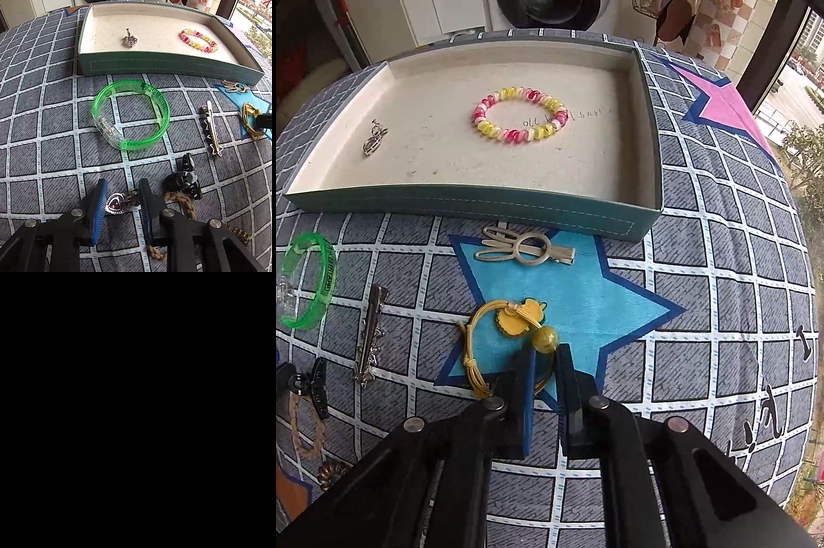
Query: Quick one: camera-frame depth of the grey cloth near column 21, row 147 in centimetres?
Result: about 13.1 cm
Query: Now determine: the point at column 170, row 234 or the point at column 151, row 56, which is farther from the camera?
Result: the point at column 151, row 56
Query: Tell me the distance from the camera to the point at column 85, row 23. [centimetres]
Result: about 18.6 cm
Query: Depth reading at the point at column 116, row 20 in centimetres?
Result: about 24.1 cm
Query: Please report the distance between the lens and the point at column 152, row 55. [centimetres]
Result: about 15.5 cm
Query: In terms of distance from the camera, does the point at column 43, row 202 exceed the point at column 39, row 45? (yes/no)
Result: no
